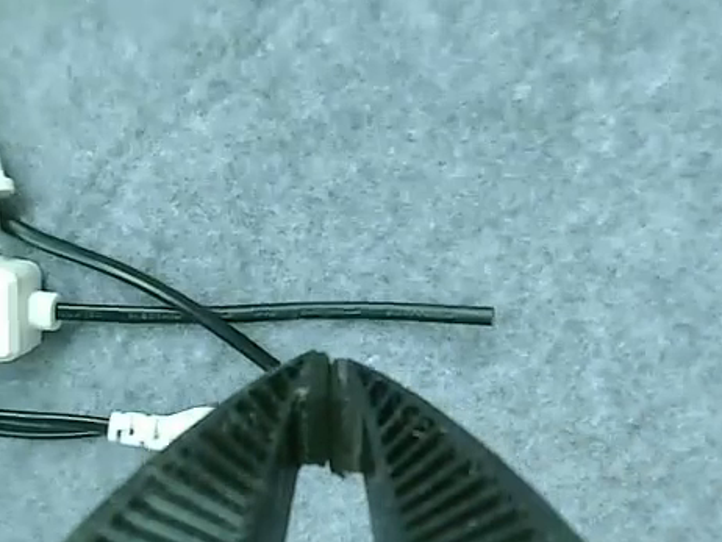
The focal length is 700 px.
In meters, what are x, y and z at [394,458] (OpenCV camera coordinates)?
(0.005, 0.026, 0.098)

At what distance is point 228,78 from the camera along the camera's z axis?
7.93 inches

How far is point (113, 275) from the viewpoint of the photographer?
21.4cm

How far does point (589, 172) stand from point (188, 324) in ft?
0.422

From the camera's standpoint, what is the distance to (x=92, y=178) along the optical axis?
0.212 m

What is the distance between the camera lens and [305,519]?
232mm

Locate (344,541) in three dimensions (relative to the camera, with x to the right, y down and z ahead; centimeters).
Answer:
(-0.5, 8.7, 23.3)

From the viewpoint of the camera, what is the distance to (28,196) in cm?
21.6

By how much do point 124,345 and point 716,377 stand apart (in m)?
0.181

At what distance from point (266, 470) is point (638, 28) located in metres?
0.156

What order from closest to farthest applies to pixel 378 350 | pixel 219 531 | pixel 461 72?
pixel 219 531 < pixel 461 72 < pixel 378 350

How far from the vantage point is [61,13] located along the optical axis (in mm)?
202

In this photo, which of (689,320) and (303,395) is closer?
(303,395)

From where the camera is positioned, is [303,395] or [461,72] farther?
[461,72]

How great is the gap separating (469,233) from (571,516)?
0.317 feet

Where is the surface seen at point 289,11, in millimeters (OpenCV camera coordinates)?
(-20, -72, 195)

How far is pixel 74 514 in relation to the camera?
0.785 ft

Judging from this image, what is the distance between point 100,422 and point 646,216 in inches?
6.96

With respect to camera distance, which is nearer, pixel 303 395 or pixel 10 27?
pixel 303 395

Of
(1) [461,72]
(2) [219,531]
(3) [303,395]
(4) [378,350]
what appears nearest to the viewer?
(2) [219,531]

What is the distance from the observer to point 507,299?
0.682 feet

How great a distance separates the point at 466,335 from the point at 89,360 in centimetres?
11.8

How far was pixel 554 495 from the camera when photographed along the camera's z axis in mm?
222
